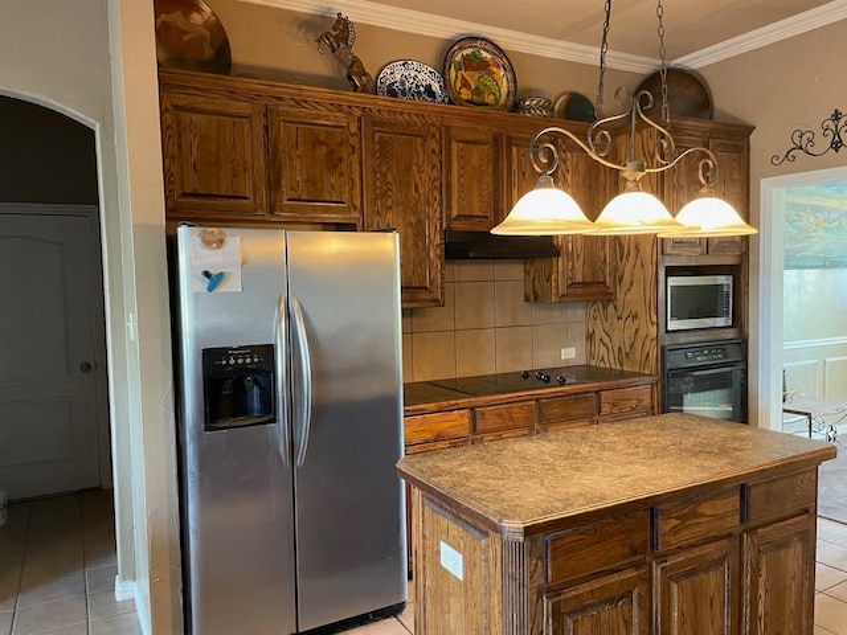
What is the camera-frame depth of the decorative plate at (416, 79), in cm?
342.4
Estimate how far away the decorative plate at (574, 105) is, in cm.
396.3
